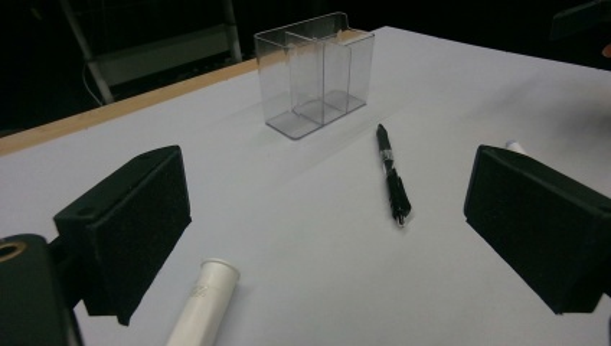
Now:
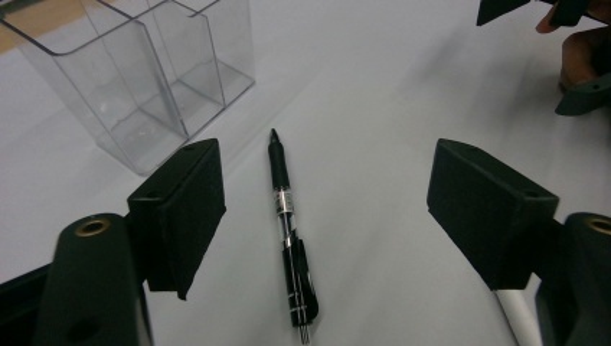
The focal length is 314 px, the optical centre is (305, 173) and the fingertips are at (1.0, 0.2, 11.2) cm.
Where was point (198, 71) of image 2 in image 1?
[332, 94]
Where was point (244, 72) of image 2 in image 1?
[359, 98]
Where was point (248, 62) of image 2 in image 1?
[364, 89]
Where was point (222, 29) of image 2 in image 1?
[357, 60]
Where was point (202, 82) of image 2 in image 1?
[333, 100]
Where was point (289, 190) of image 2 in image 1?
[390, 151]
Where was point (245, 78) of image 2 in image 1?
[359, 101]
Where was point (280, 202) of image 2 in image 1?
[385, 155]
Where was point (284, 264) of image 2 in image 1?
[387, 184]
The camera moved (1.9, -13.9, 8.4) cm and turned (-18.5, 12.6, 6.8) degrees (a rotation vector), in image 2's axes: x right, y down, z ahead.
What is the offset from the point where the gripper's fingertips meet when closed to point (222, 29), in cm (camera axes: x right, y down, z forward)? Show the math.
In image 1: (357, 60)
Lens distortion: small
Corrected for the turn = (357, 60) rotated by (18.5, -12.6, -6.8) degrees = (267, -76)
Shift in y = -76 − 29 = -105 px
Pixels from centre = -76 − 173 = -249 px
Depth = (focal length × move down − pixels from centre × move ahead) ÷ shift = (314 × (-13.9) − (-249) × 8.4) ÷ (-105) = (-4364.6 − (-2091.6)) ÷ (-105) = -2273 ÷ (-105) = 21.6 cm
Right of the camera = (x − centre x) × depth ÷ focal length = (222 − 305) × 21.6 ÷ 314 = -5.7 cm
Down from the camera = (y − centre y) × depth ÷ focal length = (29 − 173) × 21.6 ÷ 314 = -9.9 cm
Offset = (right, down, depth) − fingertips = (-5.7, -9.9, 21.6) − (1.0, 0.2, 11.2) = (-6.7, -10.1, 10.4) cm
Would closing now pinch that exact spot? no
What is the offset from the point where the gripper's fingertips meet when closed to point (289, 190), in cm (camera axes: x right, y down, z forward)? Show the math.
In image 1: (390, 151)
Lens distortion: small
Corrected for the turn = (390, 151) rotated by (18.5, -12.6, -6.8) degrees = (313, 39)
Shift in y = 39 − 190 = -151 px
Pixels from centre = 39 − 173 = -134 px
Depth = (focal length × move down − pixels from centre × move ahead) ÷ shift = (314 × (-13.9) − (-134) × 8.4) ÷ (-151) = (-4364.6 − (-1125.6)) ÷ (-151) = -3239 ÷ (-151) = 21.5 cm
Right of the camera = (x − centre x) × depth ÷ focal length = (289 − 305) × 21.5 ÷ 314 = -1.1 cm
Down from the camera = (y − centre y) × depth ÷ focal length = (190 − 173) × 21.5 ÷ 314 = 1.2 cm
Offset = (right, down, depth) − fingertips = (-1.1, 1.2, 21.5) − (1.0, 0.2, 11.2) = (-2.1, 1.0, 10.3) cm
Would closing now pinch that exact spot? no
